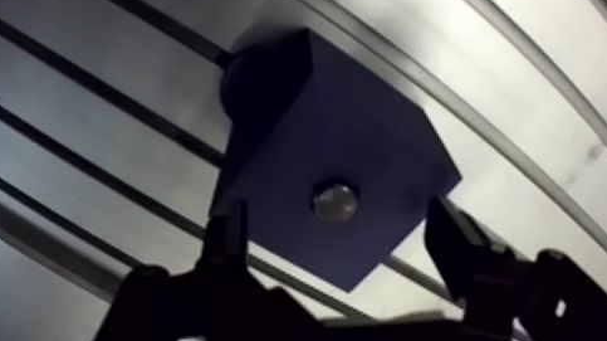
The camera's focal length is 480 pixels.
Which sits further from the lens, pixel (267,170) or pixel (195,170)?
pixel (195,170)

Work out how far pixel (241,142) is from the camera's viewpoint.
8.2 inches

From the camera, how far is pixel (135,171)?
10.4 inches

